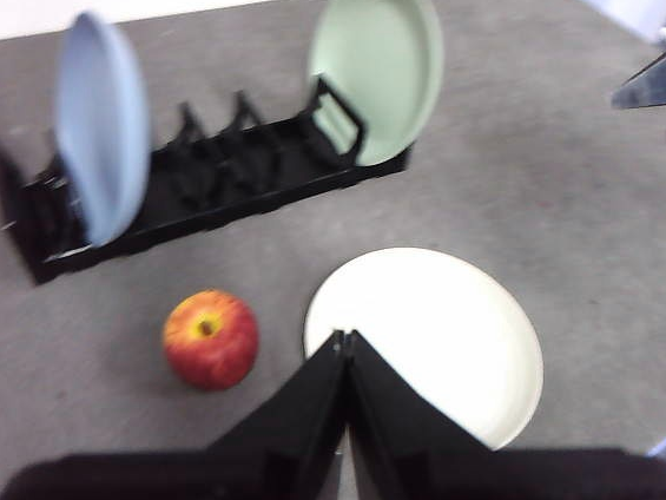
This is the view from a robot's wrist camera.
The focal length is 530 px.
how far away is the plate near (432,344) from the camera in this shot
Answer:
48.0 cm
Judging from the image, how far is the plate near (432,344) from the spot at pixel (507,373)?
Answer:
6.8 cm
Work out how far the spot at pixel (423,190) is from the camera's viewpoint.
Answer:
61.3 cm
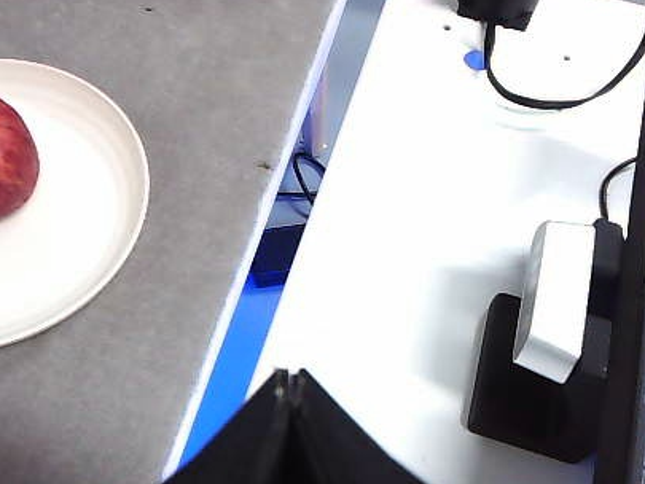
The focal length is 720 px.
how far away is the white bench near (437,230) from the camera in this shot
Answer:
47.2 cm
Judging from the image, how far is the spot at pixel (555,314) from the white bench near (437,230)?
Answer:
14.2 cm
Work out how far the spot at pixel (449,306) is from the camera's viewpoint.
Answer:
44.9 cm
